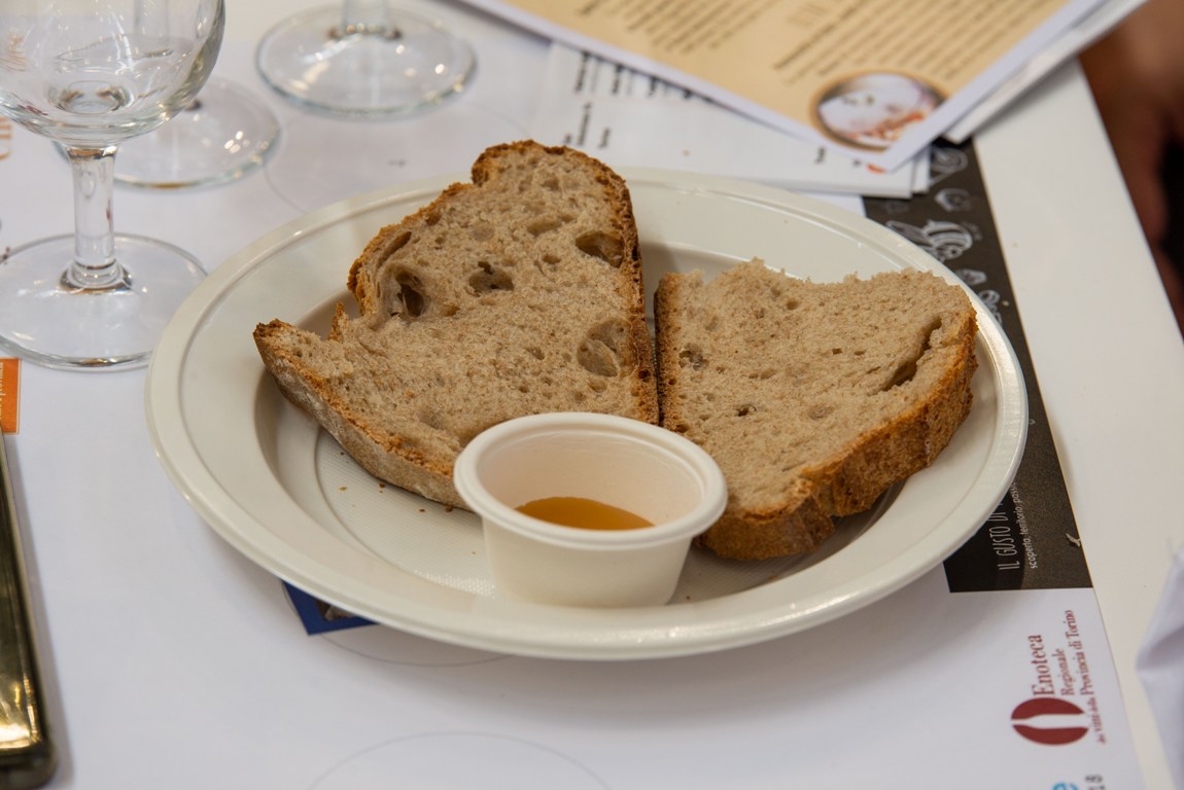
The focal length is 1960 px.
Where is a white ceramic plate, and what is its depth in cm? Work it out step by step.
Pixel: (437, 543)
Edges: (152, 431), (1017, 460)
Size in the image = √((1017 − 152)² + (460 − 431)²) = 865 px
Physical size ≈ 21.1 cm
Depth = focal length × physical size / size in the image = 1960 × 21.1 / 865 = 47.8 cm
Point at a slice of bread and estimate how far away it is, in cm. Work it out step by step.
Pixel: (479, 319)
Edges: (318, 419), (634, 223)
Size in the image = √((634 − 318)² + (419 − 223)²) = 372 px
Physical size ≈ 9.9 cm
Depth = focal length × physical size / size in the image = 1960 × 9.9 / 372 = 52.2 cm
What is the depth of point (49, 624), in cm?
45.5
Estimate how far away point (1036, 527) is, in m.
0.50
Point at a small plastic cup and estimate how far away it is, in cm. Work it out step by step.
Pixel: (599, 478)
Edges: (457, 490), (718, 515)
Size in the image = √((718 − 457)² + (515 − 490)²) = 262 px
Physical size ≈ 6.0 cm
Depth = focal length × physical size / size in the image = 1960 × 6.0 / 262 = 44.9 cm
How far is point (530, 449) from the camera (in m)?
0.46
